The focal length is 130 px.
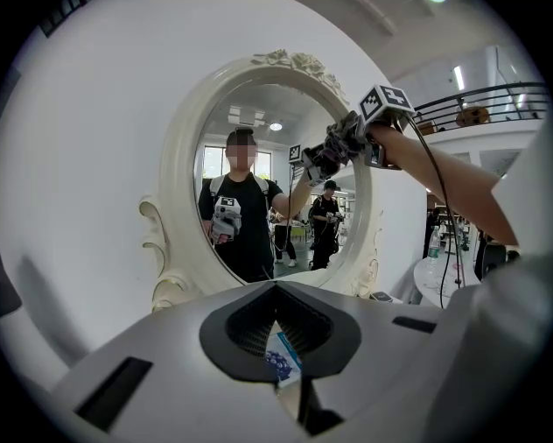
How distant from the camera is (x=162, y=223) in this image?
158mm

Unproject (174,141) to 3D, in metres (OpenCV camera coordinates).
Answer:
(-0.154, -0.121, 0.151)

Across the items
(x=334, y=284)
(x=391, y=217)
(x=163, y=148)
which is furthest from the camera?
(x=391, y=217)

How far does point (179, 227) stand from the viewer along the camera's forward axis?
0.550ft

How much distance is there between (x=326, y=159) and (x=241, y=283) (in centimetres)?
41.4

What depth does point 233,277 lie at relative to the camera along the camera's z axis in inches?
9.17

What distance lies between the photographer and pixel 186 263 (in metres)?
0.176

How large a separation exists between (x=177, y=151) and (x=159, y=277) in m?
0.201

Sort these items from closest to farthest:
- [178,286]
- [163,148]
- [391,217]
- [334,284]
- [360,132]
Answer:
[163,148]
[178,286]
[360,132]
[334,284]
[391,217]

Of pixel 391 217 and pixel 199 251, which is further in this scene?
pixel 391 217

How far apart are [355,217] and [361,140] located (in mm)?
230

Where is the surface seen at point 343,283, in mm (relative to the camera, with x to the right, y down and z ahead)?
(186, 173, 328)

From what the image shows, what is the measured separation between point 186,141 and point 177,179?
6.2 centimetres

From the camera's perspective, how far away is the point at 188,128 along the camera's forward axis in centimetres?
15.6

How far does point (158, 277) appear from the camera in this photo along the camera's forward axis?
163mm

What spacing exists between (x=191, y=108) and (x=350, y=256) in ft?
1.628

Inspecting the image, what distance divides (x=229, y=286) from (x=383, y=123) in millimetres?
420

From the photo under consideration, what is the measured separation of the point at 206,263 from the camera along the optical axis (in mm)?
187

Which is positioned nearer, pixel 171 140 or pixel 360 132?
pixel 171 140

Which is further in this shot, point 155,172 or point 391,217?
point 391,217

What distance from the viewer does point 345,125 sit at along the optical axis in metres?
0.287

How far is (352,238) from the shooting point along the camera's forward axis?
0.368m

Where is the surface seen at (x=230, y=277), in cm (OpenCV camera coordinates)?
(-8.3, 10.1, 22.2)
